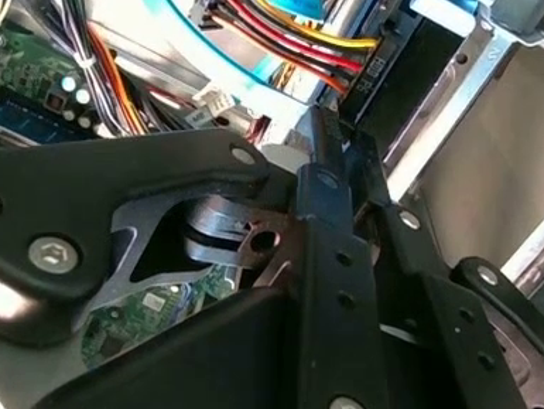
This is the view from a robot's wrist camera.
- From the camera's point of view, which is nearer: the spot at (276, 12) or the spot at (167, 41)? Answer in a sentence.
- Looking at the spot at (276, 12) and the spot at (167, 41), what sits nearer the lens is the spot at (276, 12).
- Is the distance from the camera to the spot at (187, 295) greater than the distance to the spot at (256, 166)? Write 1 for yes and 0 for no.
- 1
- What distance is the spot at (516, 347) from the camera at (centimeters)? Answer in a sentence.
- The spot at (516, 347) lies at roughly 11 centimeters from the camera.
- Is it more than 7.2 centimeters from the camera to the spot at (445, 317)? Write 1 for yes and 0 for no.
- 1
